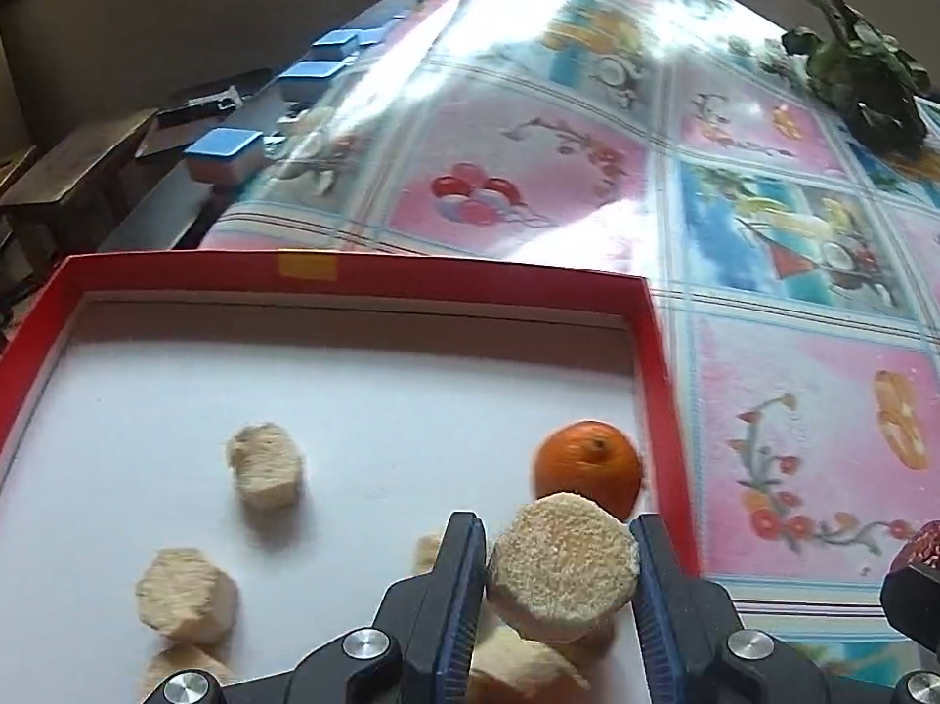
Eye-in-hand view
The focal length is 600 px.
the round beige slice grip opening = 26 millimetres
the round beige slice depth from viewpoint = 107 millimetres
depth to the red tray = 226 millimetres
